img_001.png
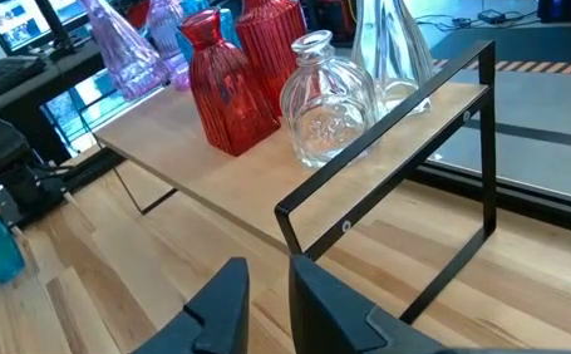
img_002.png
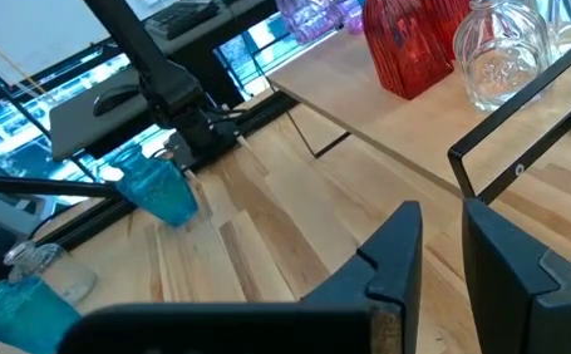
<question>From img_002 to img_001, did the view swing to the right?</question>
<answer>Yes.</answer>
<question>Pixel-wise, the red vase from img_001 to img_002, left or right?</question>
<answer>Right.</answer>
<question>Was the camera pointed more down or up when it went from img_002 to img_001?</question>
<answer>Up.</answer>
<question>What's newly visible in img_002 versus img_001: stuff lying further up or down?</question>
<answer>Down.</answer>
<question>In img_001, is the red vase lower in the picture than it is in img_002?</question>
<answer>Yes.</answer>
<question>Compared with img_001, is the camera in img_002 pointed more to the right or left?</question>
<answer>Left.</answer>
